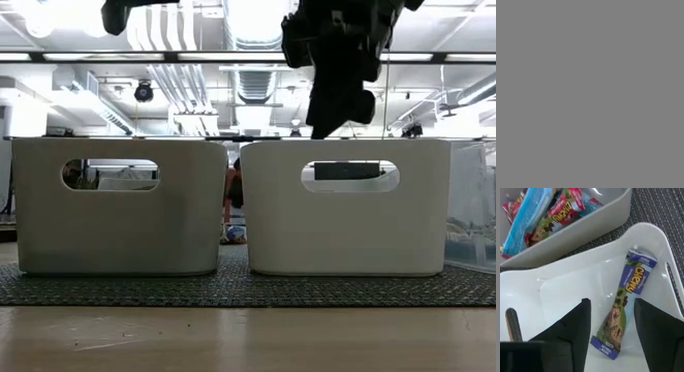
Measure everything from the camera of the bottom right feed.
Q1. From the fingertips, how far forward (along the gripper axis) is the single blue-ended Chewy bar seen at (628, 290) (centimeters)?
A1. 8.8 centimetres.

Q2. In which direction and by how much should the end effector translate sideways to align with the single blue-ended Chewy bar seen at (628, 290) (centimeters)?
A2. Right: 2.3 centimetres.

